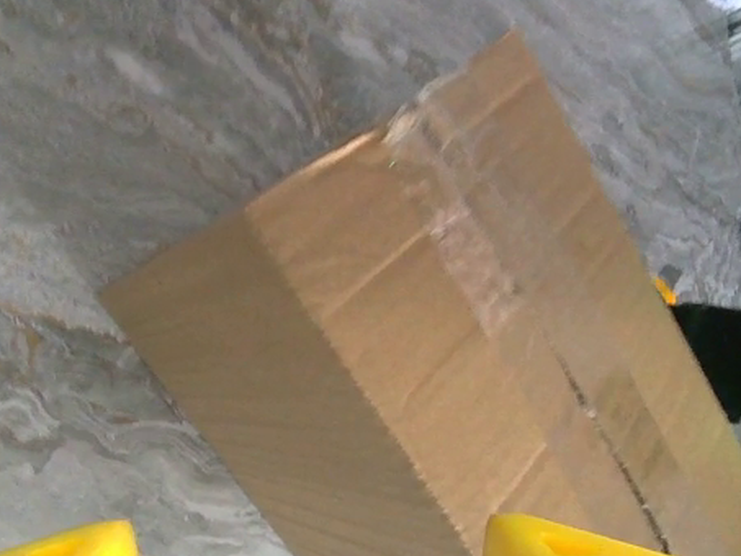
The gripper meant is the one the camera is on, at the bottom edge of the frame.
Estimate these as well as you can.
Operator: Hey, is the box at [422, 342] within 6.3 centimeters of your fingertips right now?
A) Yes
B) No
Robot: B) No
